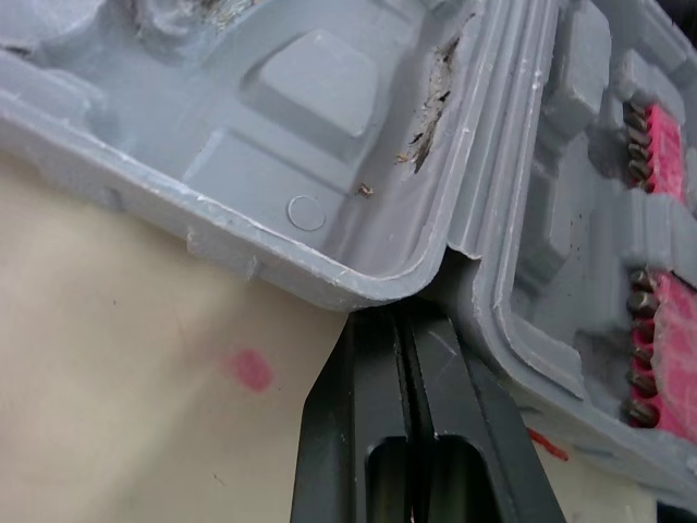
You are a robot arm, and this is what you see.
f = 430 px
Say whether the surface at (111,146) is located less than 0.089 m from the camera that shot this.
A. No
B. Yes
B
Say whether the surface at (222,142) is located less than 0.2 m from the camera that shot this.
A. No
B. Yes
B
Say whether the surface at (367,104) is located less than 0.2 m from the camera that shot this.
A. No
B. Yes
B
Say whether the surface at (252,257) is located less than 0.04 m from the camera that shot this.
A. No
B. Yes
A
Say whether the surface at (172,27) is located less than 0.2 m from the camera that shot this.
A. Yes
B. No
A
Say whether the surface at (588,205) is located less than 0.07 m from the camera that shot this.
A. Yes
B. No
B
Judge whether the surface at (234,153) lies more than 0.06 m away from the camera.
A. Yes
B. No
A
how far apart the surface at (252,257) and the surface at (234,153)
No need to be exact.
0.03 m
